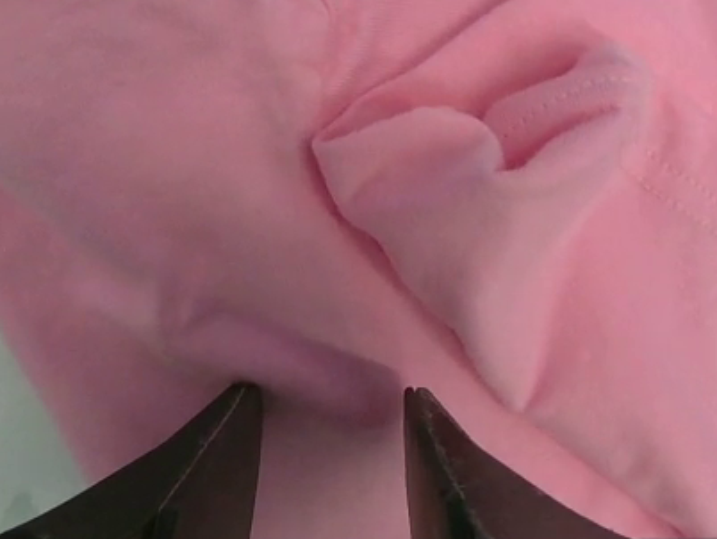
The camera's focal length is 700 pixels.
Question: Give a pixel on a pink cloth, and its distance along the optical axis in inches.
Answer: column 145, row 120, 5.4 in

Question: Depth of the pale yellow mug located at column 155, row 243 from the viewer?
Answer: I'd need a view that shows the pale yellow mug, and this one doesn't.

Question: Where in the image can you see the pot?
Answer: No pot in view, so I can't say.

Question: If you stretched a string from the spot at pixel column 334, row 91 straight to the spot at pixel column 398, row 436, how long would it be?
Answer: About 3.2 in apart.

